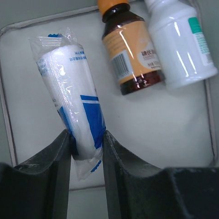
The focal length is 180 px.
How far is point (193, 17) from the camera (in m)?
0.156
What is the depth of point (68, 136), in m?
0.127
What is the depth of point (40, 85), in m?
0.217
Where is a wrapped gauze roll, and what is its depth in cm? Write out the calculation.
Location: (69, 87)
Opposite edges: (56, 109), (97, 93)
Size in pixels = sqrt((97 - 56)^2 + (109 - 93)^2) = 44 px
Physical size: about 3.2 cm
Depth = focal length * physical size / size in pixels = 180 * 3.2 / 44 = 13.1 cm
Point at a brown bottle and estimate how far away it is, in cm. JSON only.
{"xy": [131, 51], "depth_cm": 16.3}
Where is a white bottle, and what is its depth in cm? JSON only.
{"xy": [179, 41], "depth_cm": 15.8}
